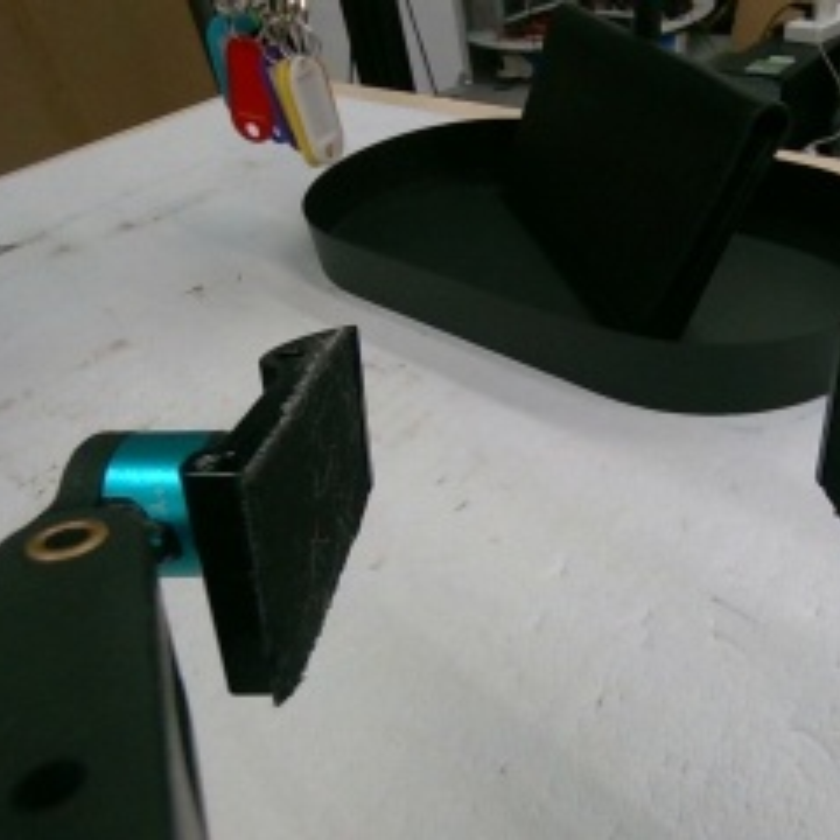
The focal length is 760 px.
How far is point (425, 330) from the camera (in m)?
0.326
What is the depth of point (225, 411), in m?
0.298
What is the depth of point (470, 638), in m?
0.205
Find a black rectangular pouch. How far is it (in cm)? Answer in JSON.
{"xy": [645, 145], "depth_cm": 29.6}
